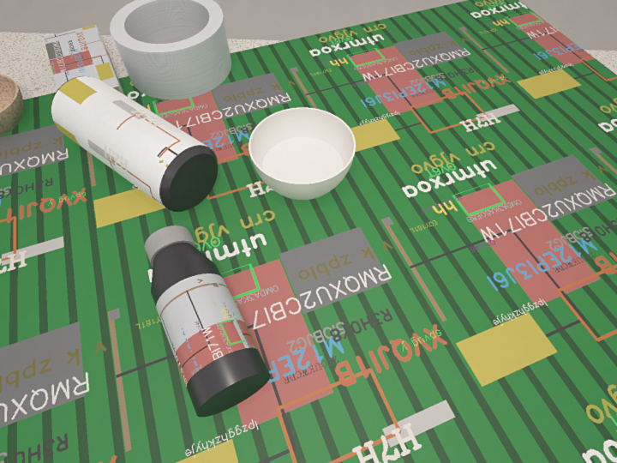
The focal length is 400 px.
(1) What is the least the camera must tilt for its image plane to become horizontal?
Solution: 33°.
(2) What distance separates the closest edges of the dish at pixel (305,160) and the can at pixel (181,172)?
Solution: 1.0 inches.
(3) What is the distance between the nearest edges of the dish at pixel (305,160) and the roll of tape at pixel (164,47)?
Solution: 3.8 inches.
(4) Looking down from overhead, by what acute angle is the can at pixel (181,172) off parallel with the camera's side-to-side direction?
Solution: 37°.
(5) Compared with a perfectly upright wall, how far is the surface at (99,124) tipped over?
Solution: 58°.
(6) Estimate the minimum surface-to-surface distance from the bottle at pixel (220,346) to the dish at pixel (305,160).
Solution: 2.6 inches.
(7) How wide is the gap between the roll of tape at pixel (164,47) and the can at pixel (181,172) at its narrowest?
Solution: 1.3 inches.
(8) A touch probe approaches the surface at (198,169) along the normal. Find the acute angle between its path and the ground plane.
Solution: 0°.
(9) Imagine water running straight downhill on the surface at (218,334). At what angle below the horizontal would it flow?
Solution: 15°.
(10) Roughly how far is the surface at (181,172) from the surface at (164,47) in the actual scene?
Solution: 5.6 inches.
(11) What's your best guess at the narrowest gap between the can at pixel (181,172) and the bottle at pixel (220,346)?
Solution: 1.0 inches.
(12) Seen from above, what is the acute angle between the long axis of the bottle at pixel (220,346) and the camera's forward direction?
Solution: 30°.
